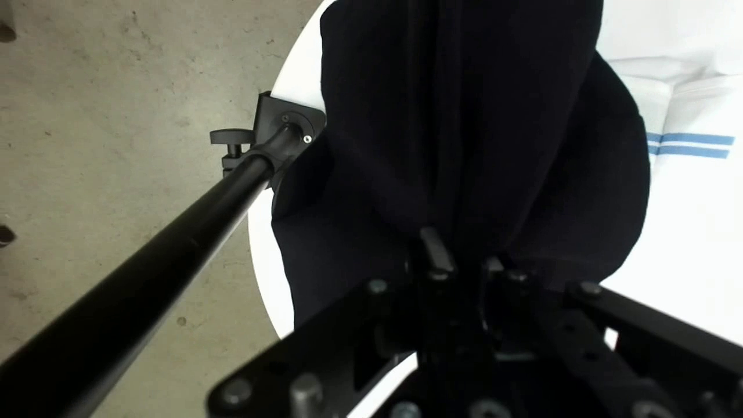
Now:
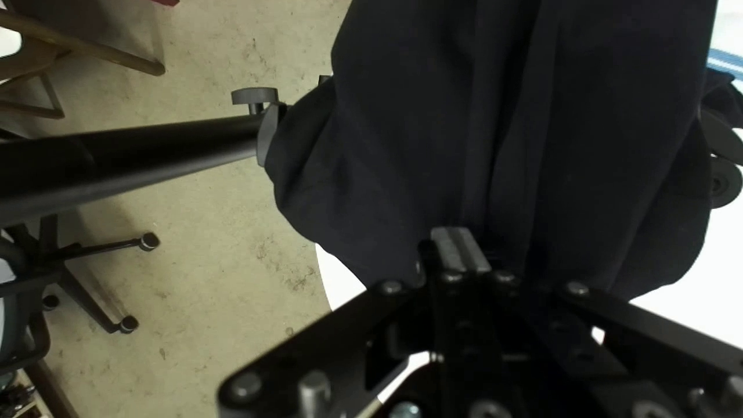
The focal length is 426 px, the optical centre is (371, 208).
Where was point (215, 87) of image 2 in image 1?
[85, 62]
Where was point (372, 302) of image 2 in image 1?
on the gripper
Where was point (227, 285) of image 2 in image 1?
hidden
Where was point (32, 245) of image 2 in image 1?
out of view
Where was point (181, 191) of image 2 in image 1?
[44, 177]
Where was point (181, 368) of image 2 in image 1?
hidden
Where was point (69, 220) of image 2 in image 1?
out of view
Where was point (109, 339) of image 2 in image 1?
out of view
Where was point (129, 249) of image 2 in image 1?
out of view
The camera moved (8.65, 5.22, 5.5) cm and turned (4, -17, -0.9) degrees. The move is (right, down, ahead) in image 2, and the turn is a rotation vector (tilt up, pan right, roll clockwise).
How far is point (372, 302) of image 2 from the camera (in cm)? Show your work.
In image 1: it moves with the camera, so can't triangulate
Depth by eye: about 11.3 cm
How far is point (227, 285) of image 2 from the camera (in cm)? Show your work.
In image 1: hidden, so can't triangulate
Depth by eye: about 150.8 cm
